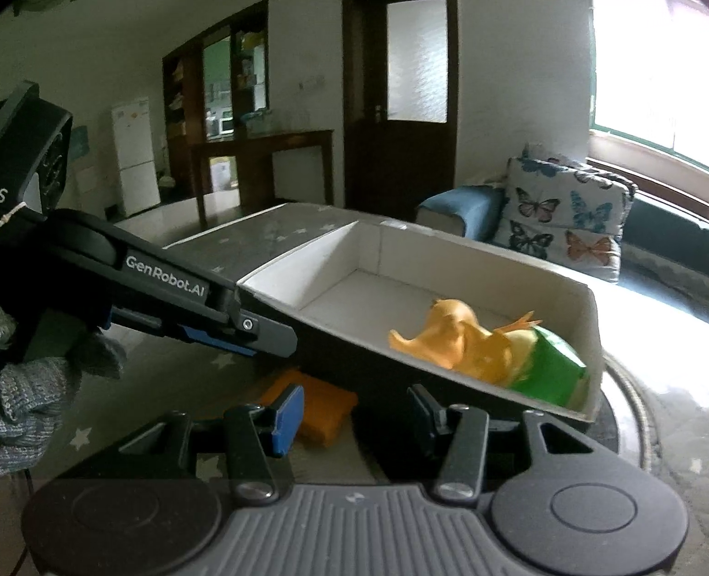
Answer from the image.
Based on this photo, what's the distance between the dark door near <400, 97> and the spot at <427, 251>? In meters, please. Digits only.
2.38
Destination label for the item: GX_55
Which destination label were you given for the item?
The destination label is GX_55.
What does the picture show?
A robotic gripper's jaws are in front of an open box holding yellow and green items on a table, with another gripper at the left and a living area with a sofa, a door and a fridge behind.
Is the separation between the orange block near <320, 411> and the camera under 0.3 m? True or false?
True
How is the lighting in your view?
Bright light comes in from the window at the right, while much of the rest of the room is dim.
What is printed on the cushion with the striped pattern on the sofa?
It isn't striped; it has butterflies.
